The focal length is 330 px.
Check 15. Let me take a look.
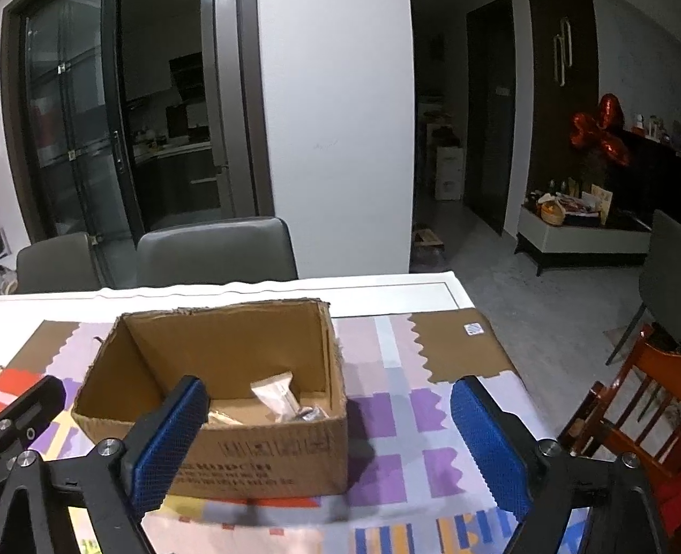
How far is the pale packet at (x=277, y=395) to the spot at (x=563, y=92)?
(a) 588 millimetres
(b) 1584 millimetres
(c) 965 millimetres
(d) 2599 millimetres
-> (d)
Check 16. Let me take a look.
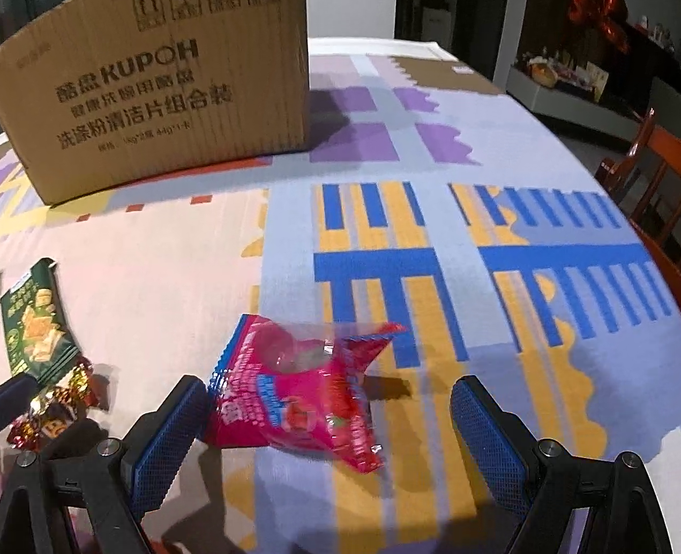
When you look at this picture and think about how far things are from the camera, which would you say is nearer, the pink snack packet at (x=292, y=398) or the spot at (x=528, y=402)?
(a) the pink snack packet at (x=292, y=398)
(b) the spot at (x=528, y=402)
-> (a)
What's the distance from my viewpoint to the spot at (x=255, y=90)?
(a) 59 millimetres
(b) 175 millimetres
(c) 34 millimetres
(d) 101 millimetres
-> (b)
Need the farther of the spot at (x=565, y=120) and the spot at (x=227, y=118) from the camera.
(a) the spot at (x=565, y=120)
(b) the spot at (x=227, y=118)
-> (a)
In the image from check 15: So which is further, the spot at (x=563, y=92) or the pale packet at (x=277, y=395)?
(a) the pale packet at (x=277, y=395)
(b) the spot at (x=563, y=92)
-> (b)
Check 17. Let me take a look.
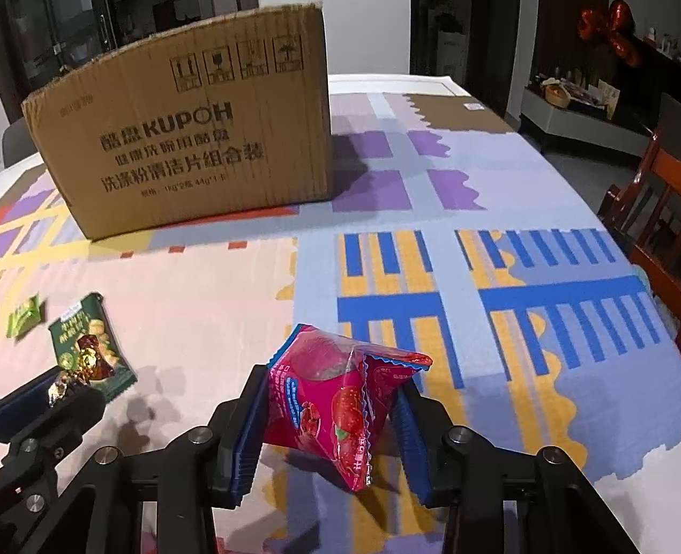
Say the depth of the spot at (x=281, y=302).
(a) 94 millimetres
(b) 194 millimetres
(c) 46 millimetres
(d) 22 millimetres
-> (b)
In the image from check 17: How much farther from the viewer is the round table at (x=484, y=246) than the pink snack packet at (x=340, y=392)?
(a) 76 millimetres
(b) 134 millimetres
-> (b)
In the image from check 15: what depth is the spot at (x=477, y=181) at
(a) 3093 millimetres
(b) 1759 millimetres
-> (a)
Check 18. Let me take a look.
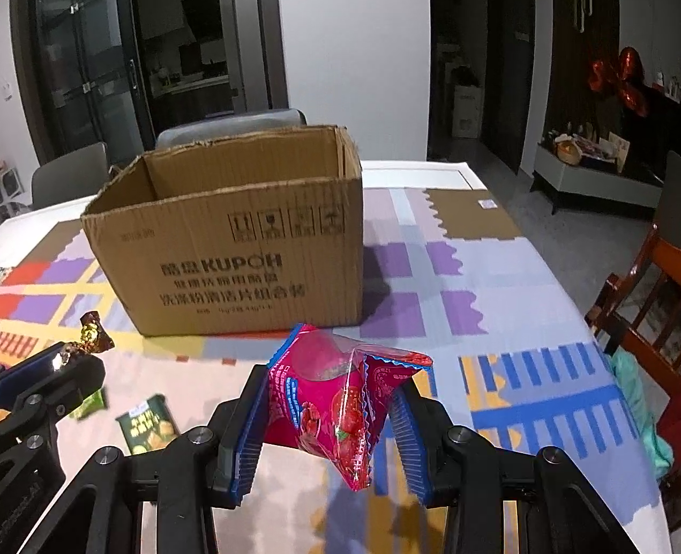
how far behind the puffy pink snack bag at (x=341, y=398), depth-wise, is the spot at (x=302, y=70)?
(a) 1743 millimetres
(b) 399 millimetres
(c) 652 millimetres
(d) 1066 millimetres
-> (d)
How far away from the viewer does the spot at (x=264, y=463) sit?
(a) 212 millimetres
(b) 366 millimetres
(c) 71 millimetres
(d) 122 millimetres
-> (a)
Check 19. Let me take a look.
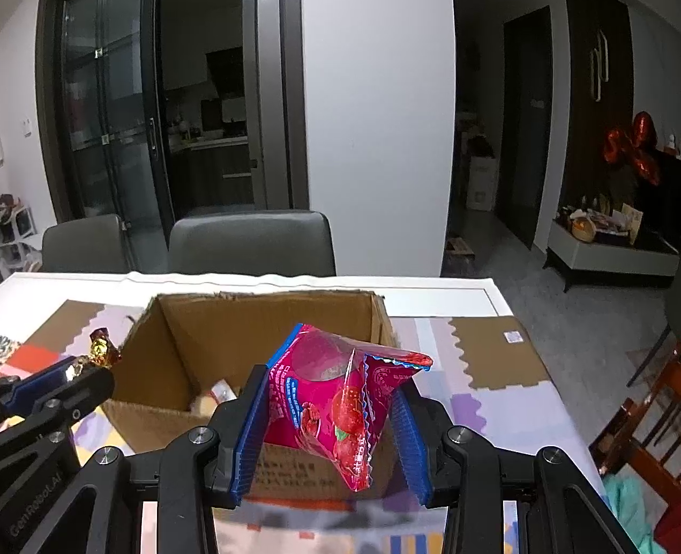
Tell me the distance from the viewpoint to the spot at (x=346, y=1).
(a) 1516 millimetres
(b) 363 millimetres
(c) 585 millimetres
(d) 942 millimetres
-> (d)
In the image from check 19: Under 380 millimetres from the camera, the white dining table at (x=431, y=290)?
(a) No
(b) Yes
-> (a)
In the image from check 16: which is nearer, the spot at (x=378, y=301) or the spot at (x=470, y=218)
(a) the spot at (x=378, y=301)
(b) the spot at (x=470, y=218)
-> (a)
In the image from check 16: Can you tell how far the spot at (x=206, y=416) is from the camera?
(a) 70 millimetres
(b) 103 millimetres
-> (b)
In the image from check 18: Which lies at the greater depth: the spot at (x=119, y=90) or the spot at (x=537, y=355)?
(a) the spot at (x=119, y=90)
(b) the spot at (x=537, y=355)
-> (a)
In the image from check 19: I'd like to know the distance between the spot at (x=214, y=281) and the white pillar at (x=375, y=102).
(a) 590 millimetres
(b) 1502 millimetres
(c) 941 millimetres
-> (c)
